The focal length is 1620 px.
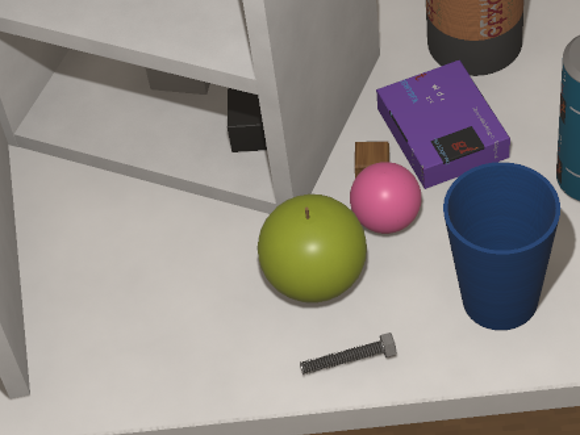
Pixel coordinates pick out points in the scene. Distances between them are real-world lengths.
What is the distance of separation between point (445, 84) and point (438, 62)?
1.98 inches

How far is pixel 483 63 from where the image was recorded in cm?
125.0

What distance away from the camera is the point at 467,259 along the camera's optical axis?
3.440 feet

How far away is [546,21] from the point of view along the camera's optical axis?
4.231 ft

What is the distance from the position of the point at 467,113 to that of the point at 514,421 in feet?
3.27

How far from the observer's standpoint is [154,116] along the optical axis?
1.25 metres

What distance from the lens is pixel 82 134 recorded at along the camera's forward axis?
124.2 cm

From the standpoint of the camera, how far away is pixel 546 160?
3.945 feet

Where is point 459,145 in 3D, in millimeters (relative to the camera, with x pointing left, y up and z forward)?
(-125, 53, 1188)

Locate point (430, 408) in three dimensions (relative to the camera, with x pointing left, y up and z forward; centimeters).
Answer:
(-9.5, -12.9, 109.4)

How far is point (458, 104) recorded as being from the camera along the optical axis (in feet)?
3.98

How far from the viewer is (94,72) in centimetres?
128.0
